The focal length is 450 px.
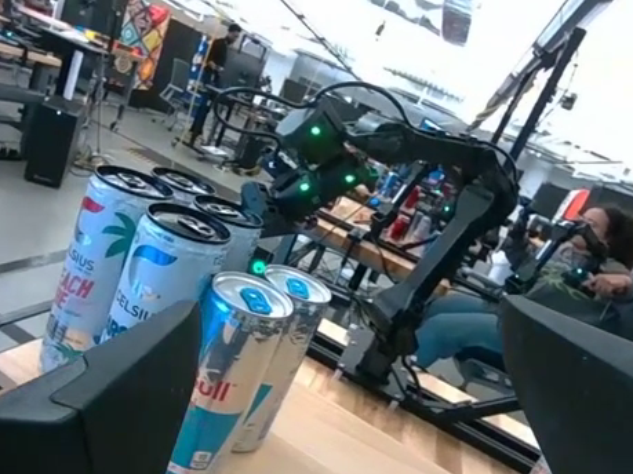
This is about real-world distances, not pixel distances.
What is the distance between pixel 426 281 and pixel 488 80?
4.818 m

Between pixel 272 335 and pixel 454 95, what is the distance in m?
5.273

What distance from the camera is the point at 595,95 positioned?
449.3 cm

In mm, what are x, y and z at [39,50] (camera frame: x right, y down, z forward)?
(-2130, -1436, 3366)

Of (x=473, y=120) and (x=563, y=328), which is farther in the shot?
(x=473, y=120)

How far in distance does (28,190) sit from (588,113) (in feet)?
16.722

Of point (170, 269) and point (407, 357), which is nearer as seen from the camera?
point (170, 269)

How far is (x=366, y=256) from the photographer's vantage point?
72.09 inches

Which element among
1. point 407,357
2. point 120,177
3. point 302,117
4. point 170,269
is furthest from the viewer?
point 407,357

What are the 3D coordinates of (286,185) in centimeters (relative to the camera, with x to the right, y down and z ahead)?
(-4.3, -7.2, 62.2)

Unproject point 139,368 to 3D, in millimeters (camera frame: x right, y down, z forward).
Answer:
(-30, 22, 74)

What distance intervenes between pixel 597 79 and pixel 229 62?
4070mm

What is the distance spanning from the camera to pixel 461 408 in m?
0.758

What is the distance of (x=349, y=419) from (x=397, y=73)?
524.5cm

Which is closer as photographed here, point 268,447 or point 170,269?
point 170,269

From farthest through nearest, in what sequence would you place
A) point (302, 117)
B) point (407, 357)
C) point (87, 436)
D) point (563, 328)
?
point (407, 357)
point (302, 117)
point (563, 328)
point (87, 436)

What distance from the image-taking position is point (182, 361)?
92 mm

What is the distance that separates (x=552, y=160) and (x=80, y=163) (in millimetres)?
4690

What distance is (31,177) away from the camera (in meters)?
3.263

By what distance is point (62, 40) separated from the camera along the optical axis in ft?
12.200

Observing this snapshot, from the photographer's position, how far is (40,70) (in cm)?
361.3

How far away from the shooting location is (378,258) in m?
1.813

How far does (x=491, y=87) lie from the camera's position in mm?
4916
